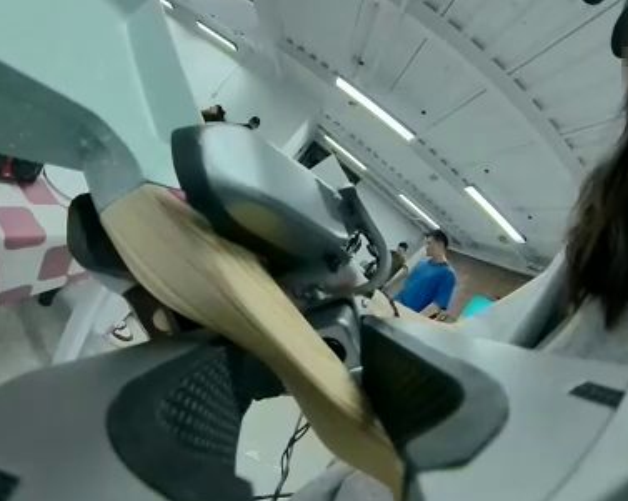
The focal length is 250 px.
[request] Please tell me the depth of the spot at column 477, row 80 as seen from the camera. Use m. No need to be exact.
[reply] Depth: 1.7 metres.
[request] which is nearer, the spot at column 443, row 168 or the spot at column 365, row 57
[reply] Looks like the spot at column 365, row 57.
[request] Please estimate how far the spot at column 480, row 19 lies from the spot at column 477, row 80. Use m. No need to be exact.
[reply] 0.6 metres
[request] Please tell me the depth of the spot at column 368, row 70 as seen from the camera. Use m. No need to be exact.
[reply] The spot at column 368, row 70 sits about 2.6 metres away.
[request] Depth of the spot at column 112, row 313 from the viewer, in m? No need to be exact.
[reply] 0.6 metres or so.
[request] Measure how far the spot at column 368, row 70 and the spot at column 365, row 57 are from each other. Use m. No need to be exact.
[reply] It's about 0.2 metres.
